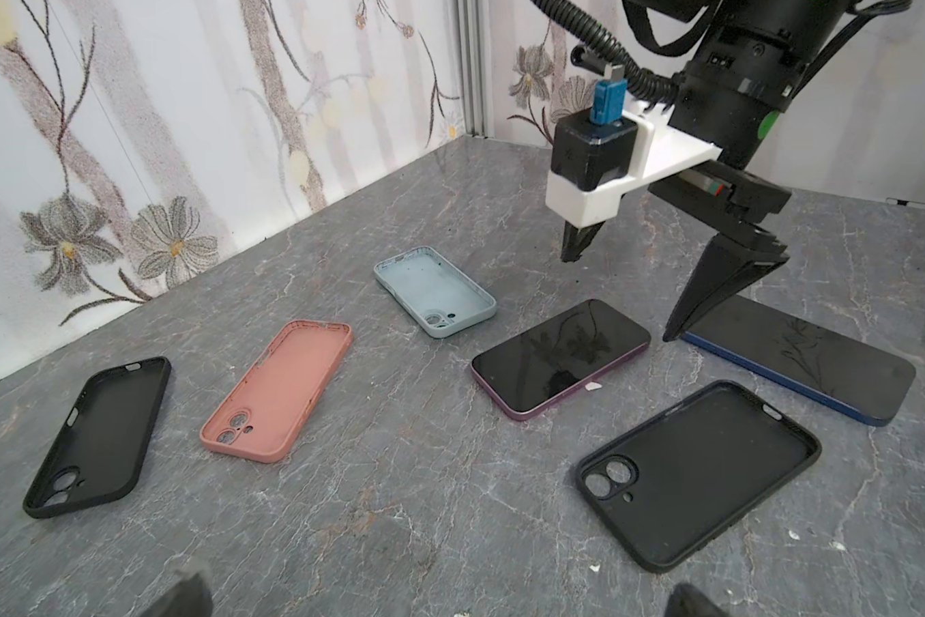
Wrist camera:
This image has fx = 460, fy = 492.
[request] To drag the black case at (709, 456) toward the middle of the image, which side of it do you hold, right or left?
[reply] left
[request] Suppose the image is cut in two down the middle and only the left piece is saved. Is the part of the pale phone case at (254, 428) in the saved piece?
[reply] yes
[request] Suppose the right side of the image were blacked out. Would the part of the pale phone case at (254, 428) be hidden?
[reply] no
